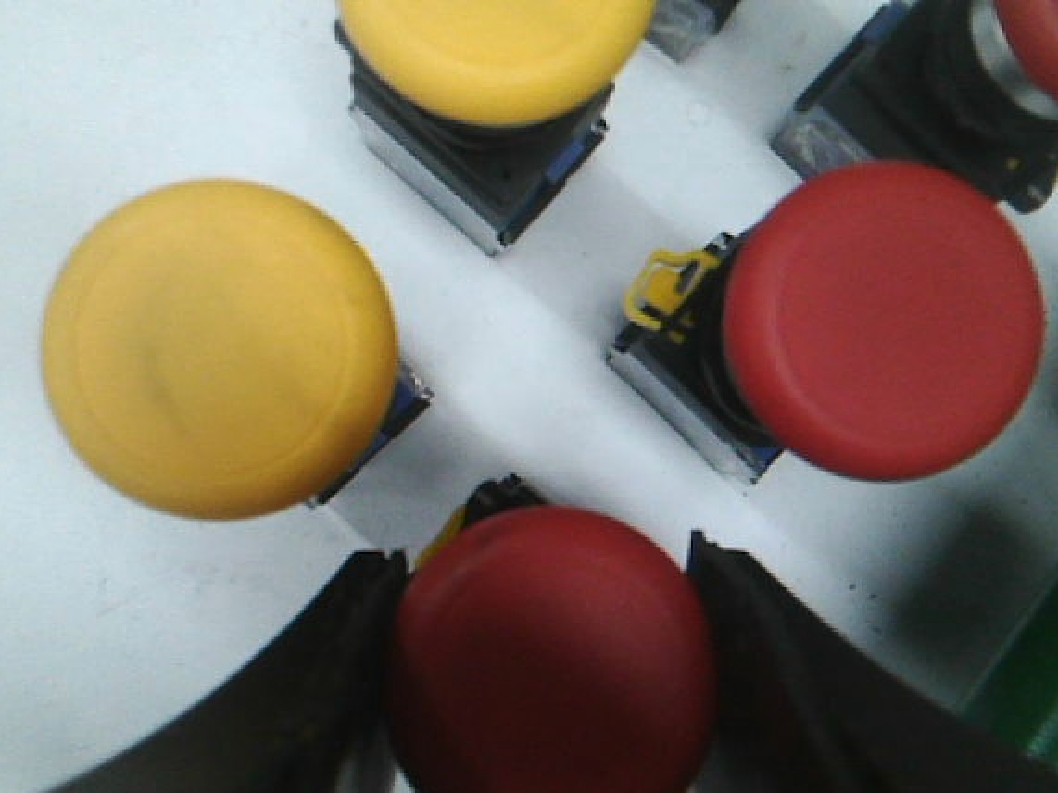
**the red button located at (x=884, y=314) how wide
(Unit: m) Number only.**
0.037

